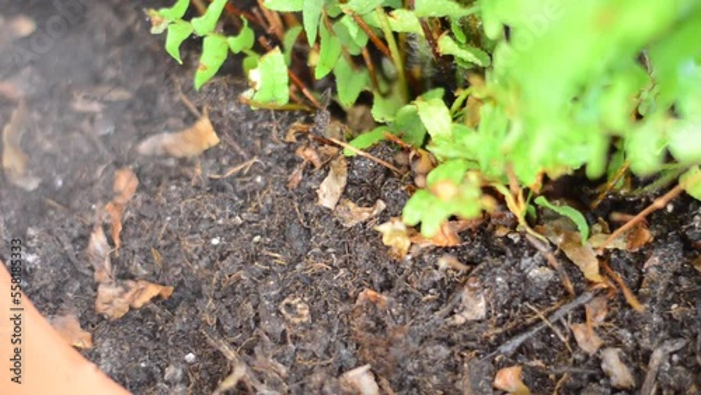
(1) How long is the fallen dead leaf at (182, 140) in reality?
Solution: 3.1 centimetres
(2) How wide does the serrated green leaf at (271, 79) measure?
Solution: 1.3 centimetres
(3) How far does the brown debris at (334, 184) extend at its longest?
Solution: 2.0 centimetres
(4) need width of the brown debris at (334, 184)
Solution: 0.8 centimetres
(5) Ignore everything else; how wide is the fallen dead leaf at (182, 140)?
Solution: 1.0 centimetres
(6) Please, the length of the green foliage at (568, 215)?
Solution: 2.0 centimetres
